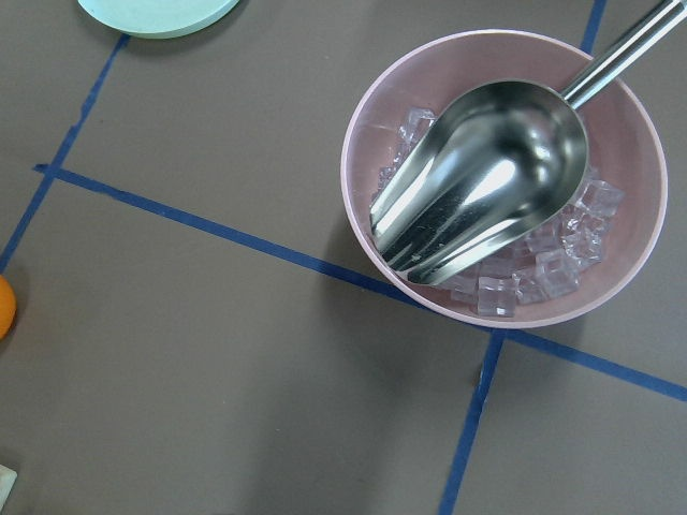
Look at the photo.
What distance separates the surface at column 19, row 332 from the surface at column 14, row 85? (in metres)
Around 0.235 metres.
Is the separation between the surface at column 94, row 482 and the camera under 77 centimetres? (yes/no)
yes
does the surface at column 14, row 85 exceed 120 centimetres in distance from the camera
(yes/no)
no
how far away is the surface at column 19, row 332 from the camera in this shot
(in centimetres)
About 40.6 centimetres from the camera.
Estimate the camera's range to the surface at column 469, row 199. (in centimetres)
Somewhere near 33.1 centimetres.
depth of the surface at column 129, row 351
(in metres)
The surface at column 129, row 351 sits about 0.397 metres away.
